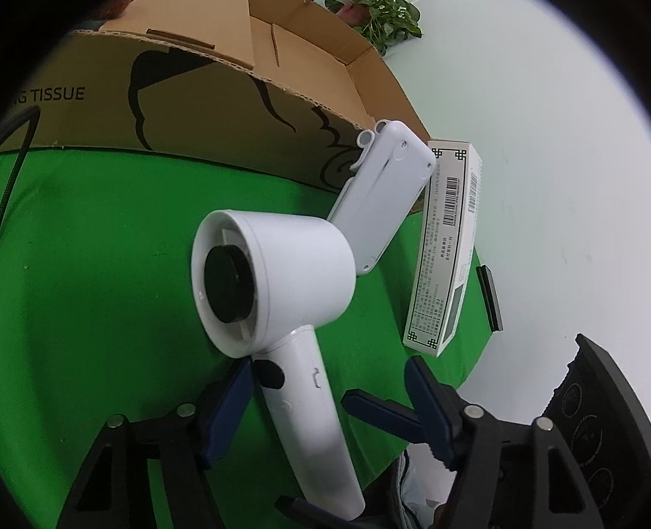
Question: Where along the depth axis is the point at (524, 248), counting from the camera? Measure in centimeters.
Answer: 54.4 cm.

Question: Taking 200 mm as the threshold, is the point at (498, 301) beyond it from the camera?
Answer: Yes.

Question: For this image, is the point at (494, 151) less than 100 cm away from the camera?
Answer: Yes.

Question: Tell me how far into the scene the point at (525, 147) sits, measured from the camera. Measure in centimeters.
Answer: 52.0 cm.

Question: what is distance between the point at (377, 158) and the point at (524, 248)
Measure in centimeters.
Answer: 63.6 cm.

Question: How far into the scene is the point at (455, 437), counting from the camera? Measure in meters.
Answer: 0.059 m.

